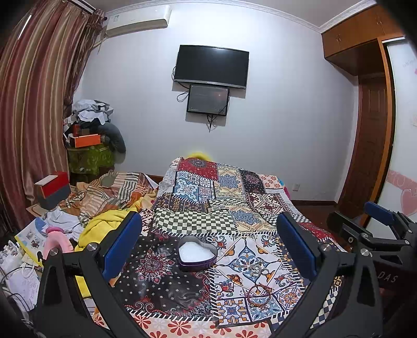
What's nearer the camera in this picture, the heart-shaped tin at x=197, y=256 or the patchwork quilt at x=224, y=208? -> The heart-shaped tin
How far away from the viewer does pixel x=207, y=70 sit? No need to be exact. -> 1.39 metres
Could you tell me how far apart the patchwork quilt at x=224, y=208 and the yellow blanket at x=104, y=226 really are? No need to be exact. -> 0.46 metres
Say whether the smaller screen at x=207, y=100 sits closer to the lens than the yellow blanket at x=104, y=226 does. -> No
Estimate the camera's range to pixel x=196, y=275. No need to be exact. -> 0.30 metres
